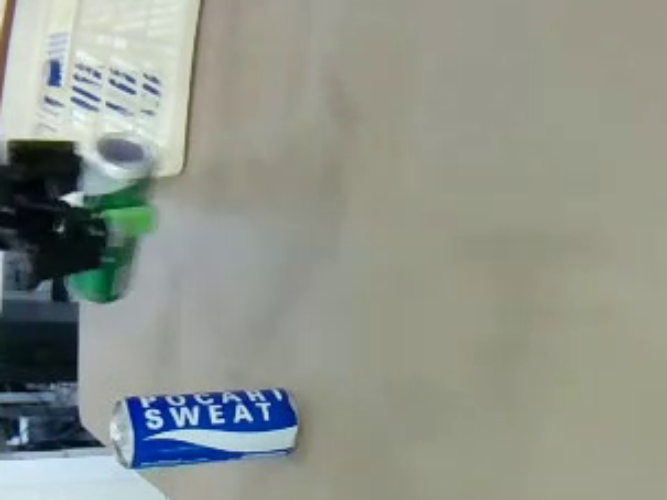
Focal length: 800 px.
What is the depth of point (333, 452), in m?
0.525
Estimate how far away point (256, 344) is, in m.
0.616
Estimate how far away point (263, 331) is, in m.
0.607
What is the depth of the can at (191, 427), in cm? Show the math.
Actual size ≈ 12.6 cm
Edge pixels: (110, 435), (296, 418)
Size in pixels = sqrt((296 - 110)^2 + (435 - 418)^2) = 187 px
Depth = focal length * actual size / size in pixels = 800 * 12.6 / 187 = 53.9 cm
